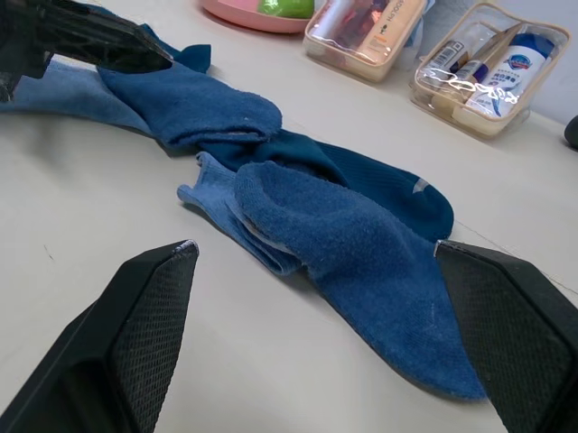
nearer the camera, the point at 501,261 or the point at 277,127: the point at 501,261
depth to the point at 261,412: 13.3 cm
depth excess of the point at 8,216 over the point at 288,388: 2.7 cm
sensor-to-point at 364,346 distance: 16.6 cm
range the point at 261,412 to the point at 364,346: 5.8 cm
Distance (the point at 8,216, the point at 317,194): 15.7 cm
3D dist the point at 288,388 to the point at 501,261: 10.3 cm
